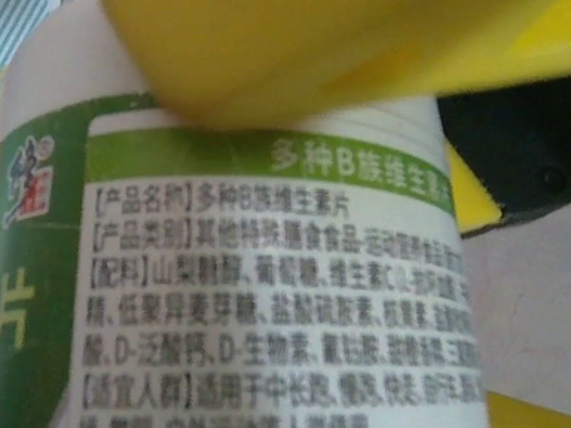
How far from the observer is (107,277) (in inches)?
1.53

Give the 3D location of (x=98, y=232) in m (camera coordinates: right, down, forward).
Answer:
(-0.013, 0.001, 0.040)

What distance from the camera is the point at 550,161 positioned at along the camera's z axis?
5.10 inches

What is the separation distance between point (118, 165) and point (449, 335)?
0.03 metres

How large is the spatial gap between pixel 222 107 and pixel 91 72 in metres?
0.01

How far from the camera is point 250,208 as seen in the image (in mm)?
41

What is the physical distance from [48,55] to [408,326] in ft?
0.12

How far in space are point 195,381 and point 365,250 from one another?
0.050ft

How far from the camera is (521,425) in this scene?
7.5 centimetres

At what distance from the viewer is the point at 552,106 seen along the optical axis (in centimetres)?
12.6

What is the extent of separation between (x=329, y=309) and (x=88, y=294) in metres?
0.02

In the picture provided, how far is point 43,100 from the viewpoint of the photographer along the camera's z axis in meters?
0.04

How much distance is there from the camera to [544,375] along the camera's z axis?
1.399 feet

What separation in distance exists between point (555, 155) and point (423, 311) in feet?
0.32

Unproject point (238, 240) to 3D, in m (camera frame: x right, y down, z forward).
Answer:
(-0.003, 0.002, 0.040)

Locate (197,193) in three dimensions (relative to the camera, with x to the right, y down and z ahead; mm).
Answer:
(-6, -1, 40)

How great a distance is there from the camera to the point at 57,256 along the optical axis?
4.0 centimetres

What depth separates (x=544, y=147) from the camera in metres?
0.13
